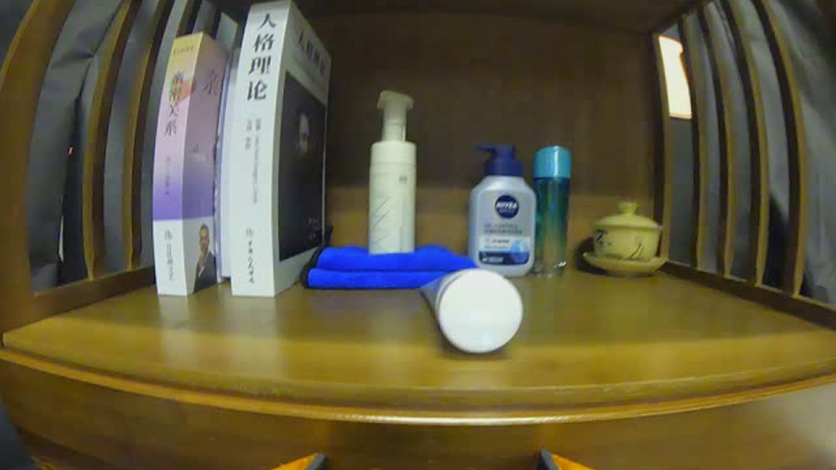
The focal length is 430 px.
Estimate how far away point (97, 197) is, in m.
0.233
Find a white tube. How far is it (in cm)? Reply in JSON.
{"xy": [472, 295], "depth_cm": 18.2}
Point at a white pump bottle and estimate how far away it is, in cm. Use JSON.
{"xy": [391, 152], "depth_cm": 36.3}
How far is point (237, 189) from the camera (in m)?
0.268
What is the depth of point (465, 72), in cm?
43.9
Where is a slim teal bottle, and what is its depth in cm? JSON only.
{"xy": [553, 162], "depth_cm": 37.3}
